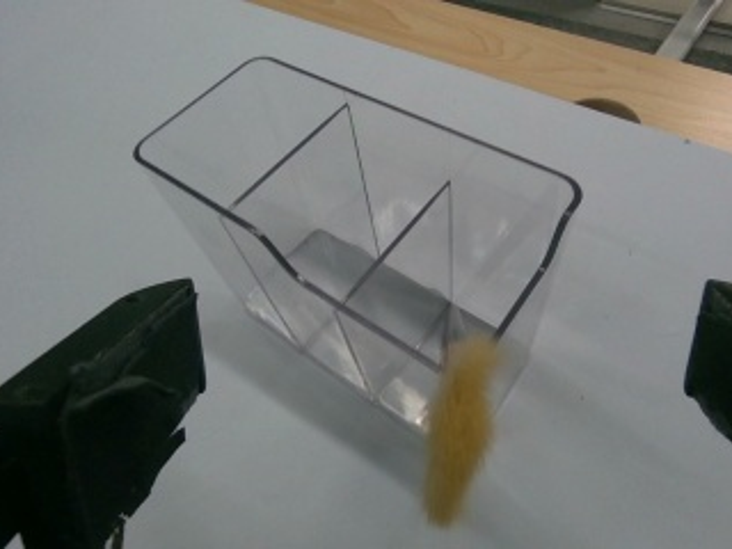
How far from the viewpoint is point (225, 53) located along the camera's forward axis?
14.81 inches

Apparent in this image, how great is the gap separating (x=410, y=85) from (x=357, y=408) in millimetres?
218

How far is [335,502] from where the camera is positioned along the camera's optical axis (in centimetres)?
19.1

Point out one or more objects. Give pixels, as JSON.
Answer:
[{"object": "clear organizer", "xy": [357, 245]}]

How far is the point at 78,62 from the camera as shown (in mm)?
396

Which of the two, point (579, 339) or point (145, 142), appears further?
point (579, 339)

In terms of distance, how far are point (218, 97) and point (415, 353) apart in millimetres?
118

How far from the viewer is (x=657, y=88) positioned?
31.9 cm

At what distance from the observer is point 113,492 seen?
6.7cm

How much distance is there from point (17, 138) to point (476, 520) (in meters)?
0.376

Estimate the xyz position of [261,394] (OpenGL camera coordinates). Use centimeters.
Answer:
(-4.5, -5.3, -22.0)

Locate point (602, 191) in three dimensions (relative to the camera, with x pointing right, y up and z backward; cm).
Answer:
(12.4, 4.4, -25.3)

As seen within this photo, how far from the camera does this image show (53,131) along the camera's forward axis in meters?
0.351

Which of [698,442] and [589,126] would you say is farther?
[589,126]

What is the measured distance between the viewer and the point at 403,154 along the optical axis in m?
0.170

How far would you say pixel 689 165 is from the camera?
0.830ft

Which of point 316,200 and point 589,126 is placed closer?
point 316,200

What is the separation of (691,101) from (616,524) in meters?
0.272
